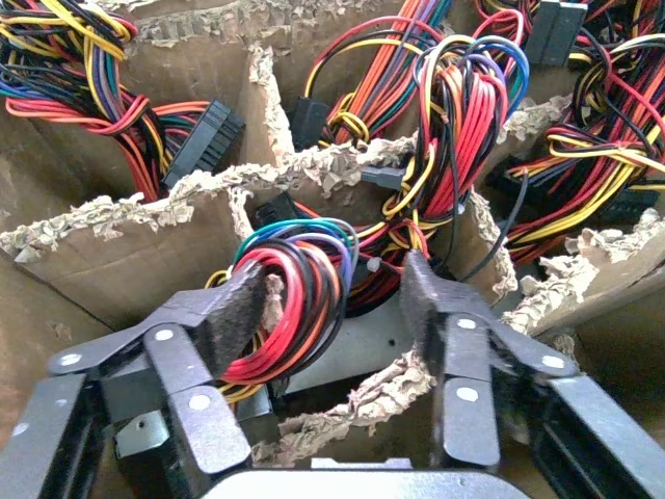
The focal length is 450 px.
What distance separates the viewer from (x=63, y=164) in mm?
235

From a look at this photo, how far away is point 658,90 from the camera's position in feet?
0.621

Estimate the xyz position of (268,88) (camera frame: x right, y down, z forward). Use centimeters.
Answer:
(-2.9, -7.3, 20.5)

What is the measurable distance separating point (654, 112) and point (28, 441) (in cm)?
22.5

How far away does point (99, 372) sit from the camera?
93 millimetres

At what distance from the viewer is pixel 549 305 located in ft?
0.554

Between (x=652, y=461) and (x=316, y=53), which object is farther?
(x=316, y=53)

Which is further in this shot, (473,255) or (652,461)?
(473,255)

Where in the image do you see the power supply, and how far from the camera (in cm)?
[362, 348], 25.3 cm

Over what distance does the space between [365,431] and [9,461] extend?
110 mm

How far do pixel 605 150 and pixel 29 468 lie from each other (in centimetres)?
21.9

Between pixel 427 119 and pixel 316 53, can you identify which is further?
pixel 316 53

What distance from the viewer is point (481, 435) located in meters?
0.078

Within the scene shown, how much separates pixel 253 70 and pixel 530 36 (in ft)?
0.395

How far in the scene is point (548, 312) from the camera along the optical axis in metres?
0.167

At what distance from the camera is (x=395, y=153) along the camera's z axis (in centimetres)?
18.6

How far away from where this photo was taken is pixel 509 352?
10.3cm

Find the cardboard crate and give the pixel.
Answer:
(120, 244)

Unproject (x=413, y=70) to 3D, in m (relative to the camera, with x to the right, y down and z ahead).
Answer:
(0.037, -0.083, 0.212)
